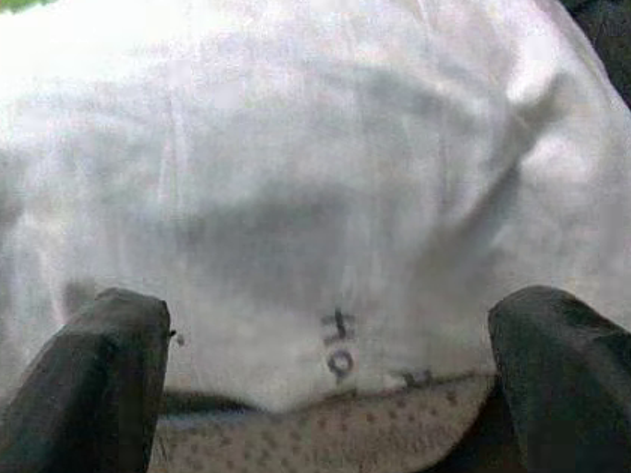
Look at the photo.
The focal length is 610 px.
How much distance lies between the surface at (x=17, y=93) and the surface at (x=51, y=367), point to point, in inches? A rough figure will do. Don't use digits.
eight inches
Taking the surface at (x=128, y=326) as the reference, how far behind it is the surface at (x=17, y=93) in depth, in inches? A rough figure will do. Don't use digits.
six inches
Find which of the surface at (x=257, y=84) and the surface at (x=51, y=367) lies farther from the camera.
the surface at (x=257, y=84)
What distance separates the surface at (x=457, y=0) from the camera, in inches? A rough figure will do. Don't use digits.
eleven inches
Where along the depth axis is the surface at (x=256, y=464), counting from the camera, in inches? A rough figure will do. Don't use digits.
sixteen inches
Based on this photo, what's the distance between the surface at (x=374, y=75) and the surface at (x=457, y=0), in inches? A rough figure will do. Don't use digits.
two inches
